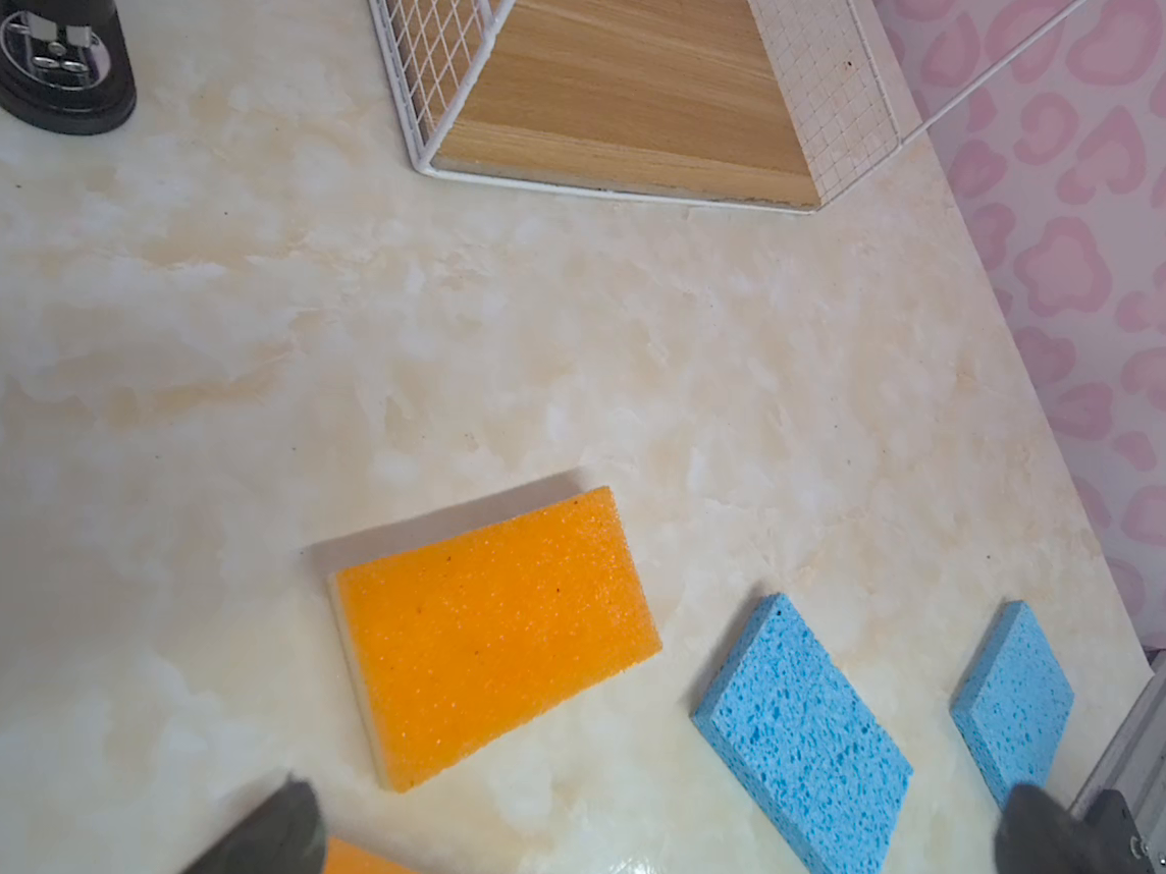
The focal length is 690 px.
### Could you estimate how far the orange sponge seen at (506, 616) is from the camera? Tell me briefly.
The distance between the lens and the orange sponge seen at (506, 616) is 254 mm.

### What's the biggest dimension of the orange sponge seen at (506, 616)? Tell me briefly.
The real-world length of the orange sponge seen at (506, 616) comes to approximately 112 mm.

